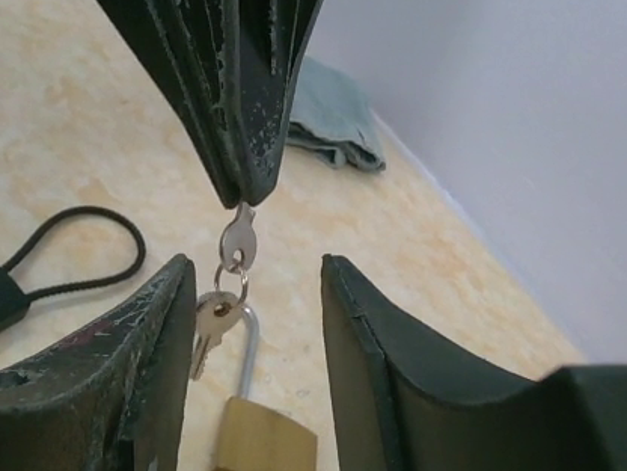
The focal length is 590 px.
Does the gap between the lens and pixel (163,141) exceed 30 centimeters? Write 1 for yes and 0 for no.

1

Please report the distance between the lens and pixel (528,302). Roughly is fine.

Roughly 67 centimeters.

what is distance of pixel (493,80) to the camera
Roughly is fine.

Roughly 70 centimeters.

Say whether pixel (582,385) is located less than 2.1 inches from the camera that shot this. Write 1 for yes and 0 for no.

1

